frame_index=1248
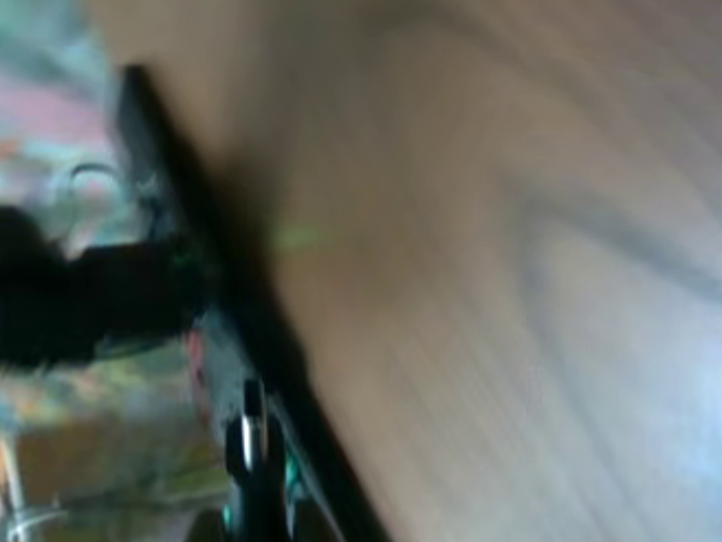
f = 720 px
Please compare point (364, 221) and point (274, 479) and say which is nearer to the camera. point (274, 479)
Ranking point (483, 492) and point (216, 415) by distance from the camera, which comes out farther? point (216, 415)
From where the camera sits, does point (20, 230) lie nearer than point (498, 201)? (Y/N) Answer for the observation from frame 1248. N.
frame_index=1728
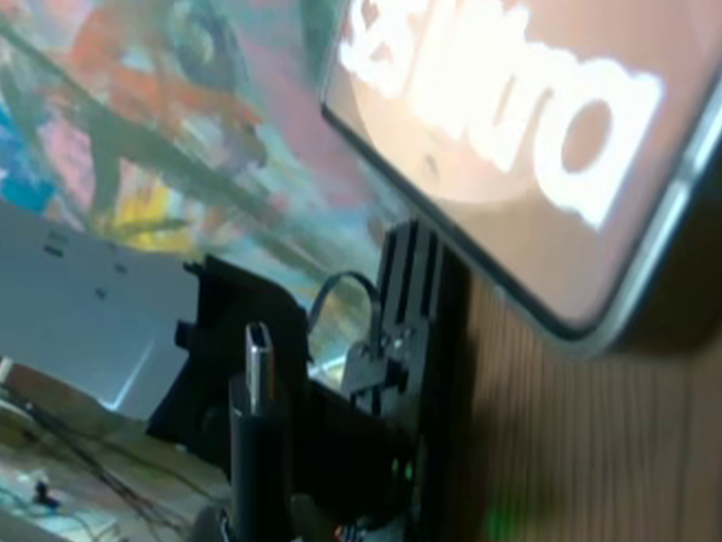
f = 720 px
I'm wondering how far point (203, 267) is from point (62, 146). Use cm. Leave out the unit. 85.8
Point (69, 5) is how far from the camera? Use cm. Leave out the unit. 86.6
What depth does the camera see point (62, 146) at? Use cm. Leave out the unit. 106.5
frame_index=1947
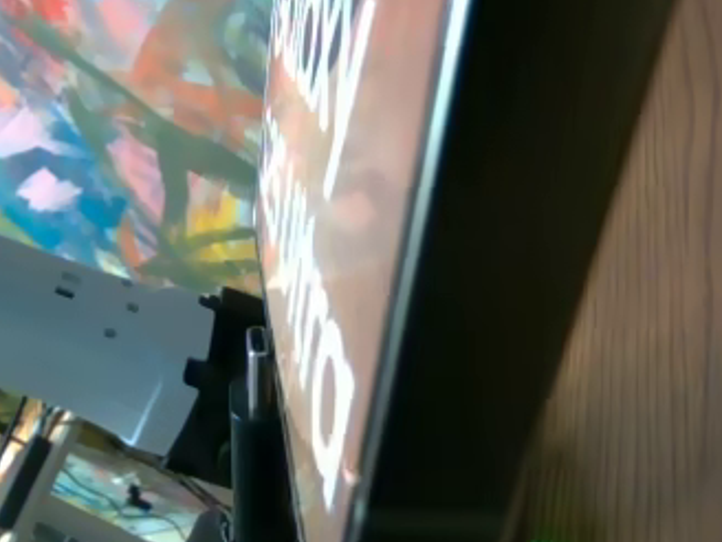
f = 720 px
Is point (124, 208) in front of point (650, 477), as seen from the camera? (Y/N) N.
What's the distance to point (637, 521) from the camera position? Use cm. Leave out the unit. 31.3
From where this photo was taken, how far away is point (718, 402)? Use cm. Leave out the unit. 31.6
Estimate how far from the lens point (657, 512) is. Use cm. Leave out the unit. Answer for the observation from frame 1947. 30.8
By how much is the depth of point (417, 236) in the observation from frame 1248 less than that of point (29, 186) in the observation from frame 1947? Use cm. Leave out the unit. 92.3
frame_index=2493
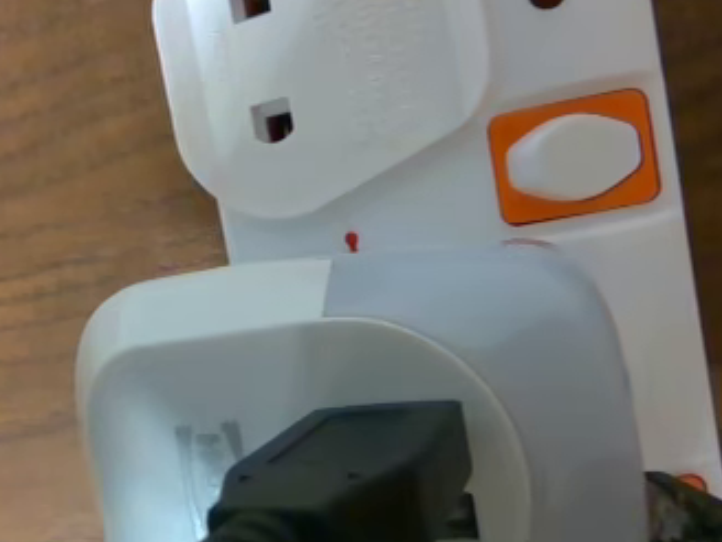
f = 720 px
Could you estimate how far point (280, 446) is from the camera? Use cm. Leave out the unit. 6.3
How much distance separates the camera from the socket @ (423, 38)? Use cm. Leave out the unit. 10.0
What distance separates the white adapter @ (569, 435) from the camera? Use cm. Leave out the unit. 7.4
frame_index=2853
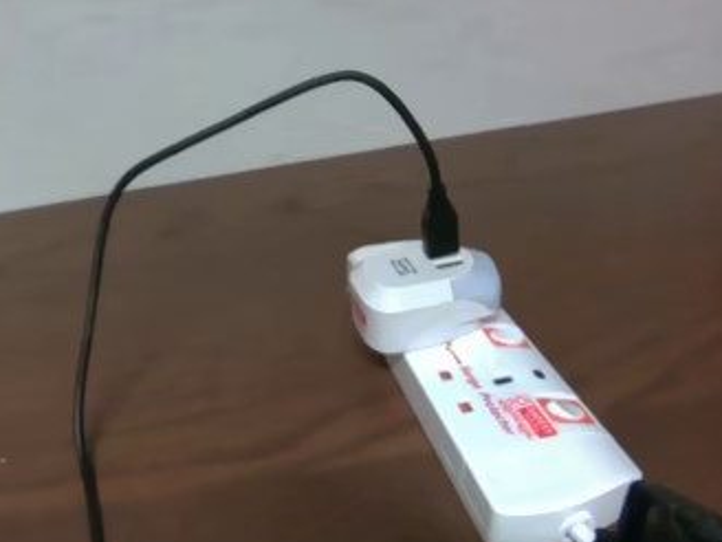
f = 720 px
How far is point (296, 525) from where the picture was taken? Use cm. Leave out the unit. 29.0
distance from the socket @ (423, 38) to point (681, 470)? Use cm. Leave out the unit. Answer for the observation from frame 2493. 7.0
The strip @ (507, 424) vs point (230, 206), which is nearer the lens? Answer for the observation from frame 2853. strip @ (507, 424)
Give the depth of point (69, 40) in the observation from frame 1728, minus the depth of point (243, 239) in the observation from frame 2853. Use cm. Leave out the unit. 40.4
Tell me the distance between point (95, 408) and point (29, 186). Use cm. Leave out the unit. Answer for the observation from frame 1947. 106.4
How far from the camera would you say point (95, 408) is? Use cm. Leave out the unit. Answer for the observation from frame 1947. 29.0
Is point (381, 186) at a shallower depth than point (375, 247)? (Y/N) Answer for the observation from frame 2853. N.
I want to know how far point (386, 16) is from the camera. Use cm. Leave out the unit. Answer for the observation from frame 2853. 58.1
